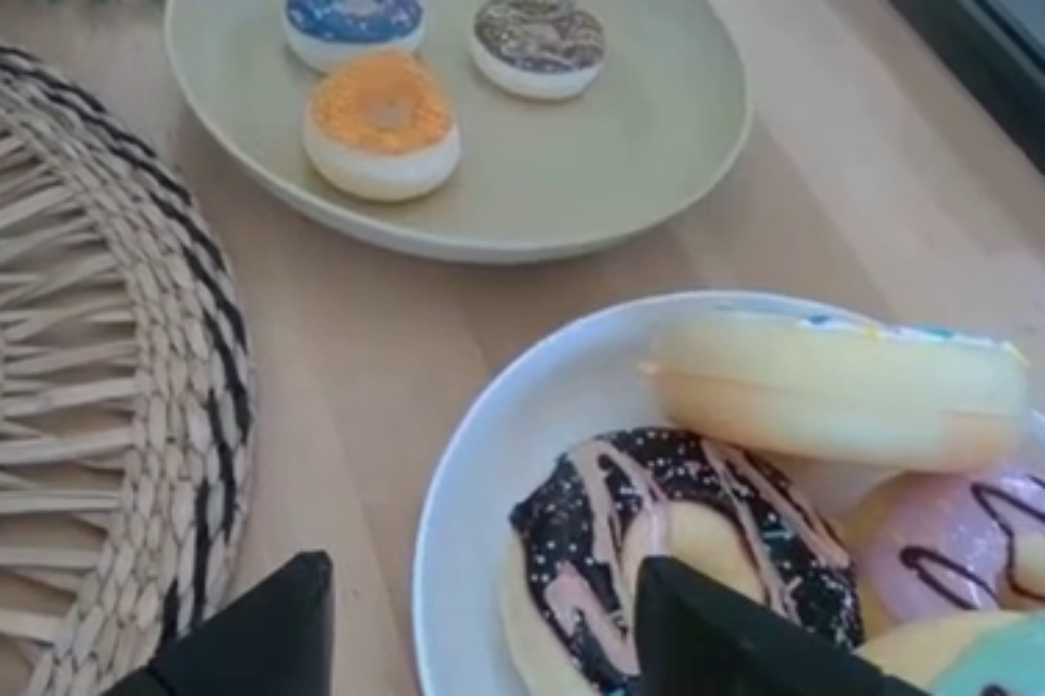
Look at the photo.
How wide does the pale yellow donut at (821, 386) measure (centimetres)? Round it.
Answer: Around 3 centimetres
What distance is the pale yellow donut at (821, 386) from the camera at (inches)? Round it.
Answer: Around 7 inches
